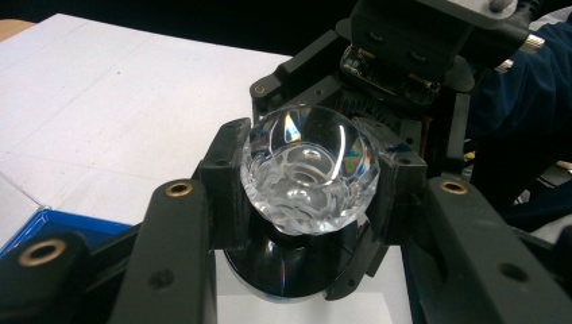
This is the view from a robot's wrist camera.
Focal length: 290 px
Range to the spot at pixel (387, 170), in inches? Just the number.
3.1
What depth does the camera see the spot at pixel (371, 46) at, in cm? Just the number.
12.7
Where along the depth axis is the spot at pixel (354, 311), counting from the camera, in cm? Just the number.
19.9
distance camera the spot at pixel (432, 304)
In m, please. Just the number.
0.065
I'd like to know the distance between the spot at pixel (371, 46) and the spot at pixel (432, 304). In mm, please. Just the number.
103
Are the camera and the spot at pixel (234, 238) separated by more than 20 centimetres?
No.
